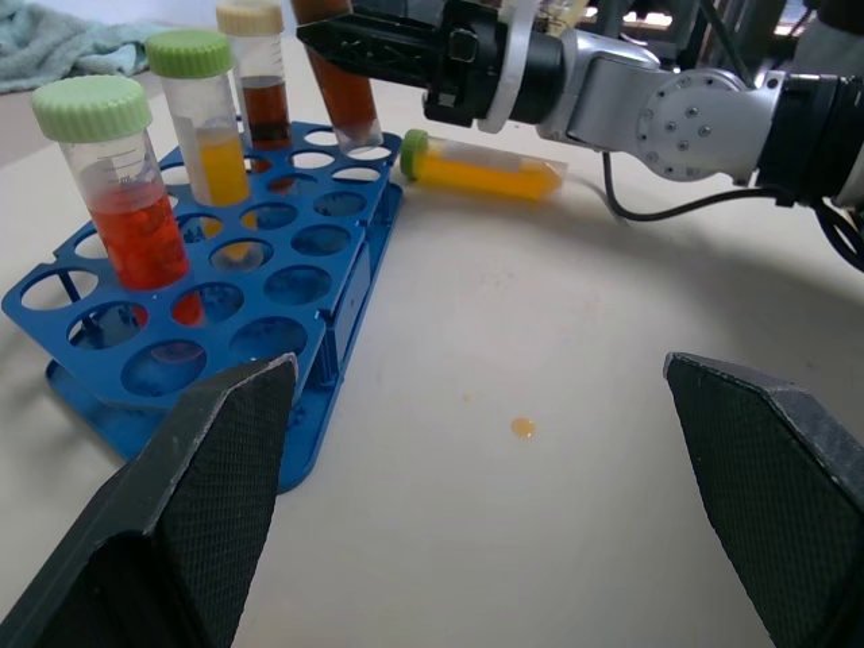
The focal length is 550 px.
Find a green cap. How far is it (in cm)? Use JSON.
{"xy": [413, 154], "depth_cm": 37.5}
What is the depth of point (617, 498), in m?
0.20
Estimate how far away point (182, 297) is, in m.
0.22
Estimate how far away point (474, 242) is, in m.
0.33
